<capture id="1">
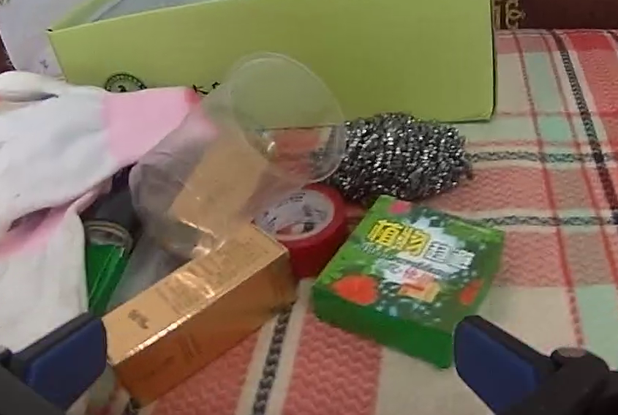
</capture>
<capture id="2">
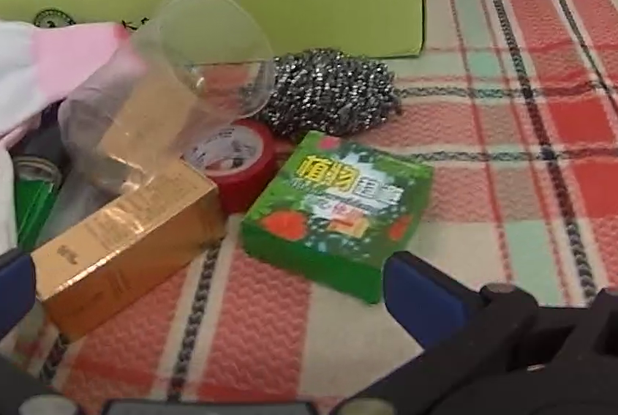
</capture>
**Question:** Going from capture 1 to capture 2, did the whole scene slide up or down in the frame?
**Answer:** up

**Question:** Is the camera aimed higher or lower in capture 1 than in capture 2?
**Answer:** higher

